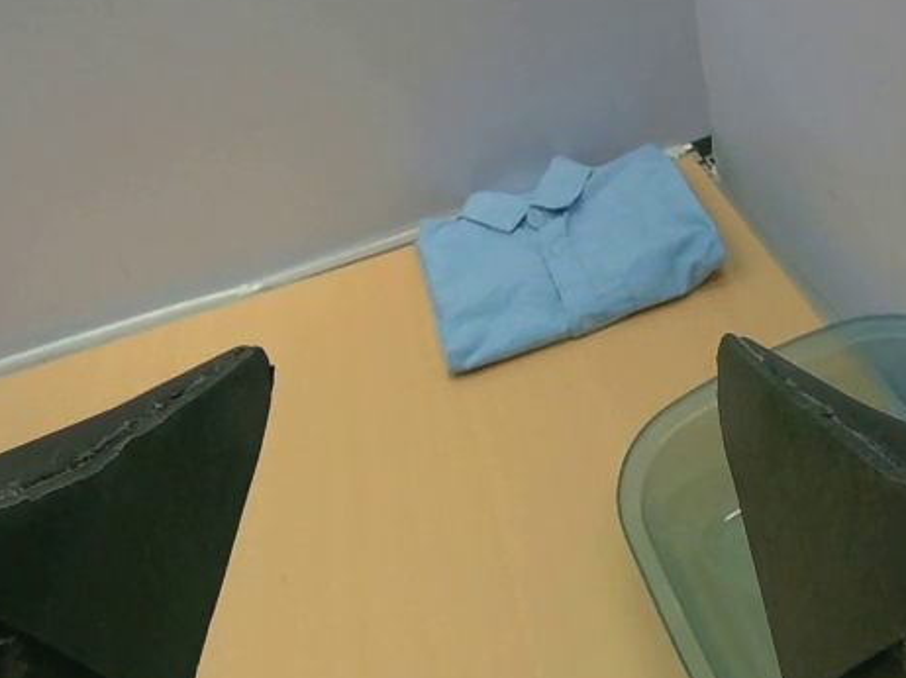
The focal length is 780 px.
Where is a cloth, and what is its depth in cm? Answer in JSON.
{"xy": [528, 271], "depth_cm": 71.6}
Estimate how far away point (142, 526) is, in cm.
9.8
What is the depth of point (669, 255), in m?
0.674
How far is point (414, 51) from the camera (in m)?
0.754
